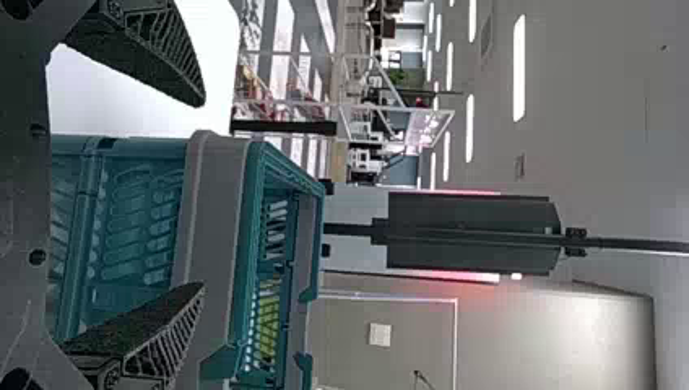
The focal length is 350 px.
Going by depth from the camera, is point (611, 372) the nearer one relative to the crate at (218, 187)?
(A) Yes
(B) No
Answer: B
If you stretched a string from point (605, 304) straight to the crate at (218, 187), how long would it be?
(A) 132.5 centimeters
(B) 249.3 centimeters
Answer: B
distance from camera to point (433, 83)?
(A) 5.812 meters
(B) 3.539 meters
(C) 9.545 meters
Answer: A
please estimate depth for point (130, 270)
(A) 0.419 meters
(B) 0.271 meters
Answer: B
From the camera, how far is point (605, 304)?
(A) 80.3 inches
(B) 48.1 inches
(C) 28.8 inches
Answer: A
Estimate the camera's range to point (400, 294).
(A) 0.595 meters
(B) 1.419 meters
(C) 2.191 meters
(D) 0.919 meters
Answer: C
